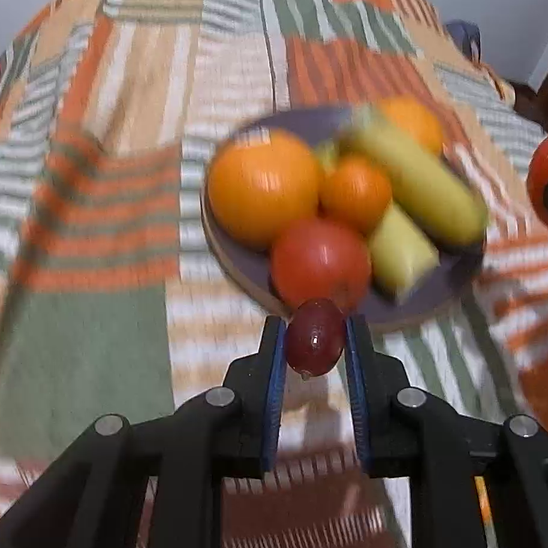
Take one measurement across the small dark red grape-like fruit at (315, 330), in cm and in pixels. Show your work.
Physical size: about 2.6 cm
Endpoints: (314, 376), (317, 299)
Size in pixels = sqrt((317 - 314)^2 + (376 - 299)^2) = 77 px
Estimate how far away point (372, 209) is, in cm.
18.6
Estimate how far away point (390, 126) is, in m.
0.213
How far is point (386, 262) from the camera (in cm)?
19.9
